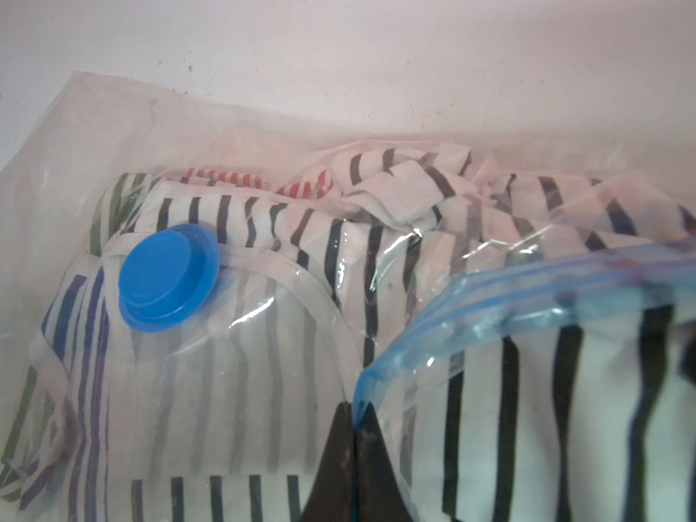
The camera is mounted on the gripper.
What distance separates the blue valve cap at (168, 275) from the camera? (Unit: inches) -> 5.2in.
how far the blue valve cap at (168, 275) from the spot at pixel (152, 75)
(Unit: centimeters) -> 22.0cm.
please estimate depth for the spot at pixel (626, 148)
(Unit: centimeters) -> 22.9cm.
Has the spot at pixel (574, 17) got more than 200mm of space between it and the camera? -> Yes.
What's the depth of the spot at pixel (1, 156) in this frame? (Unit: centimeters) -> 23.4cm.
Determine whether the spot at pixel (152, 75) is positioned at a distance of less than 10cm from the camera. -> No.
